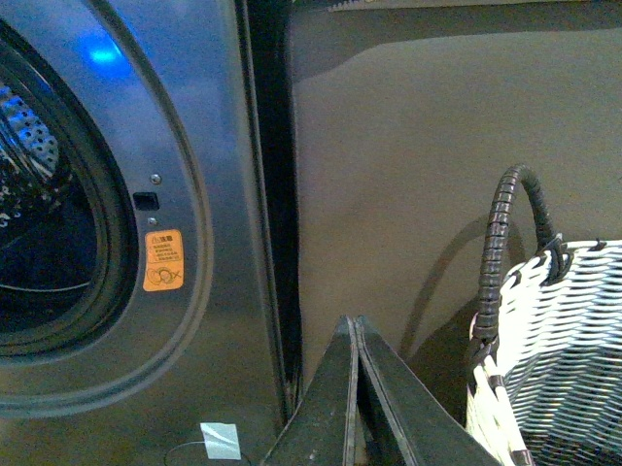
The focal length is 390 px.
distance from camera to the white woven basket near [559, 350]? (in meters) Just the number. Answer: 0.364
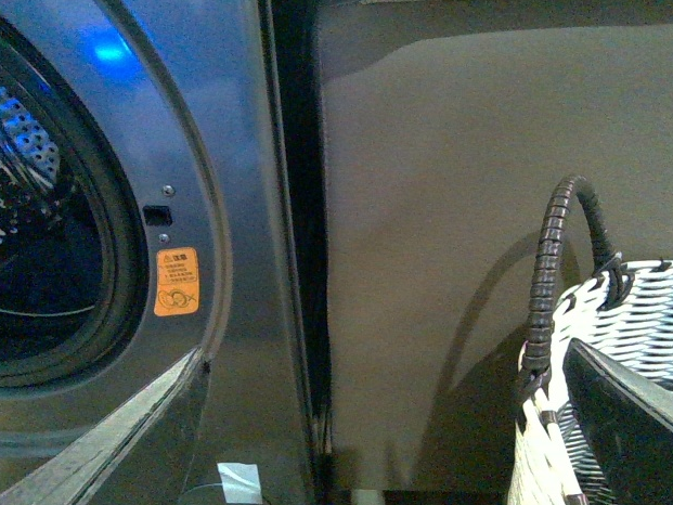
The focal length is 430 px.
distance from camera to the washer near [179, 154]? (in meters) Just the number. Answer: 0.276
